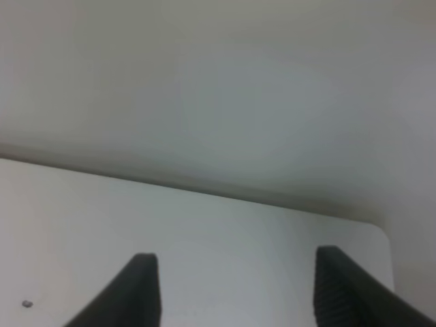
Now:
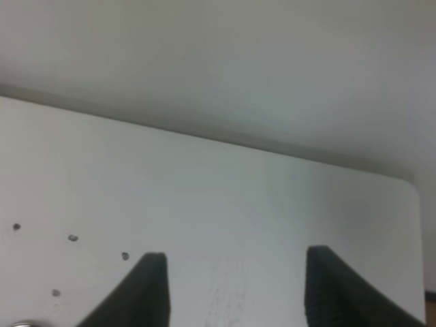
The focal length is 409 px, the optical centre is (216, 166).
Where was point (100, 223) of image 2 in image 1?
[57, 282]
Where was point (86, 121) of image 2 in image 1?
[43, 169]
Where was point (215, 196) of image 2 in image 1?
[183, 246]
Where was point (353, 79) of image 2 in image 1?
[320, 125]
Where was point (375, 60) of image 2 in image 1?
[340, 108]
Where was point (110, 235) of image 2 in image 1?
[68, 296]
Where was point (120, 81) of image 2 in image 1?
[79, 127]
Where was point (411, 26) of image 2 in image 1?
[375, 77]
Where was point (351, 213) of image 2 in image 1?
hidden
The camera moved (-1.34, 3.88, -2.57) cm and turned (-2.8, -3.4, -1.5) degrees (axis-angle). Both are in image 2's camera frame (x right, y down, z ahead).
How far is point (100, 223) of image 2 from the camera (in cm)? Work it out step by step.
In image 1: (57, 282)
Lens distortion: small
Corrected for the turn = (57, 282) rotated by (2.8, 3.4, 1.5) degrees = (83, 255)
Shift in y = 255 − 223 = 32 px
Pixels from centre = 255 − 166 = 89 px
Depth = (focal length × move down − pixels from centre × move ahead) / shift = (409 × 3.88 − 89 × (-2.57)) / 32 = (1586.92 − (-228.73)) / 32 = 1815.65 / 32 = 56.7 cm
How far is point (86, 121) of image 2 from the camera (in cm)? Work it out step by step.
In image 1: (43, 169)
Lens distortion: small
Corrected for the turn = (43, 169) rotated by (2.8, 3.4, 1.5) degrees = (71, 145)
Shift in y = 145 − 121 = 24 px
Pixels from centre = 145 − 166 = -21 px
Depth = (focal length × move down − pixels from centre × move ahead) / shift = (409 × 3.88 − (-21) × (-2.57)) / 24 = (1586.92 − 53.97) / 24 = 1532.95 / 24 = 63.9 cm
